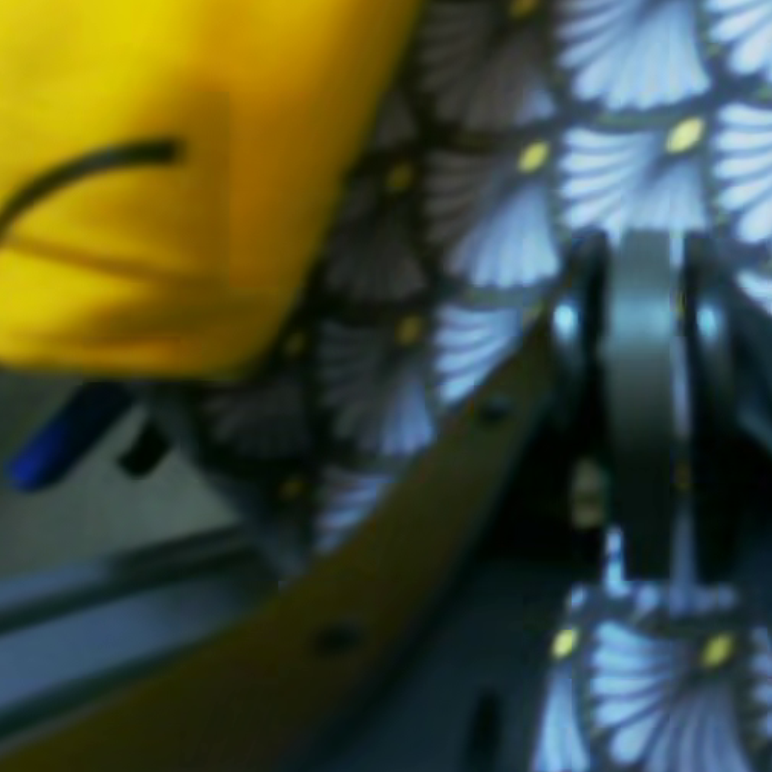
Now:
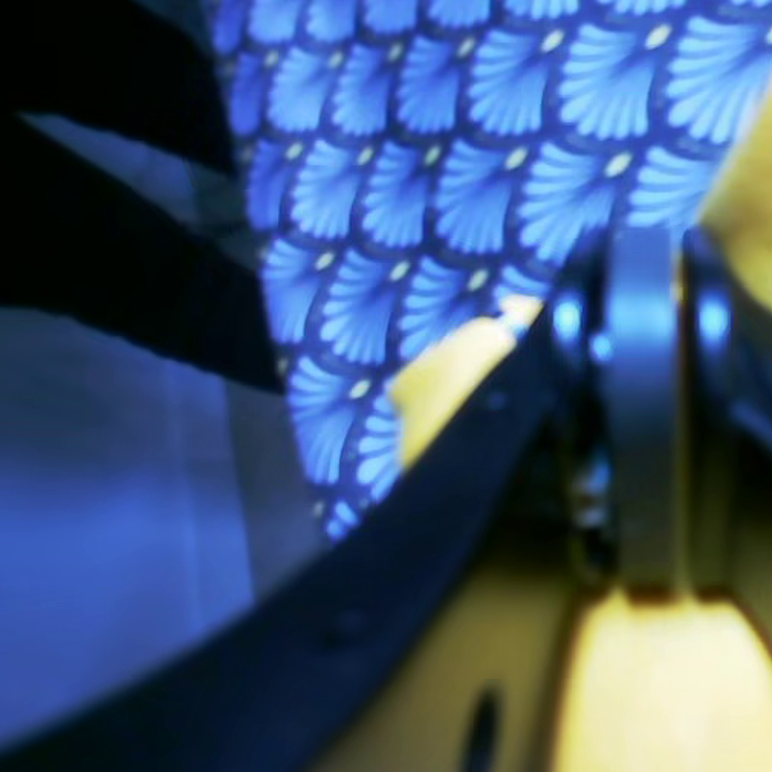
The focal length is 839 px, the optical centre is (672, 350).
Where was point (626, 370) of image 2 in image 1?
moved
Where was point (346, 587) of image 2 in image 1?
on the gripper
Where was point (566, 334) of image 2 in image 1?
on the gripper
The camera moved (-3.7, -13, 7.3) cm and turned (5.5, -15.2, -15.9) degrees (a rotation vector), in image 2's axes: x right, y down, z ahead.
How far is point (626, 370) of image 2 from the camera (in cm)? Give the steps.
Same point in image 1: it moved, so can't triangulate
Depth ≈ 9.3 cm
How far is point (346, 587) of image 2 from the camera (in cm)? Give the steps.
Same point in image 1: it moves with the camera, so can't triangulate
Depth ≈ 6.2 cm
